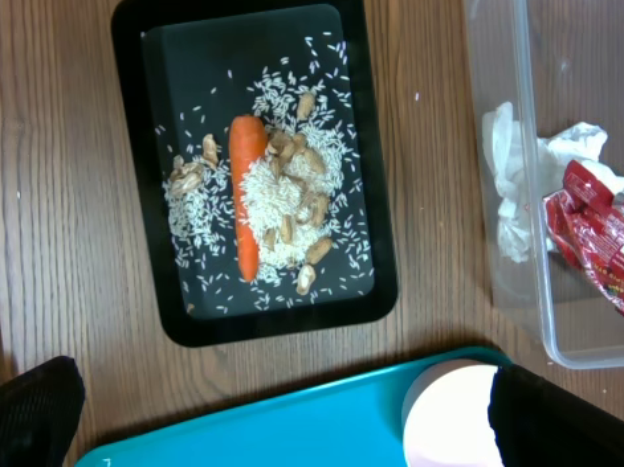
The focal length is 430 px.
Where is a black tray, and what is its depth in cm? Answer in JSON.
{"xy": [158, 95], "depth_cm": 35.3}
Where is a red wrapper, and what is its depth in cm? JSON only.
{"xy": [611, 246], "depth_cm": 30.3}
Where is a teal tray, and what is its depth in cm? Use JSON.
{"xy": [329, 425], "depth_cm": 38.1}
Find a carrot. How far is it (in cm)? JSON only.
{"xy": [249, 138], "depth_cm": 33.0}
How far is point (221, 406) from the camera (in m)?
0.380
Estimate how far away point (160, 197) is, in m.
0.359
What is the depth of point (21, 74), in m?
0.352
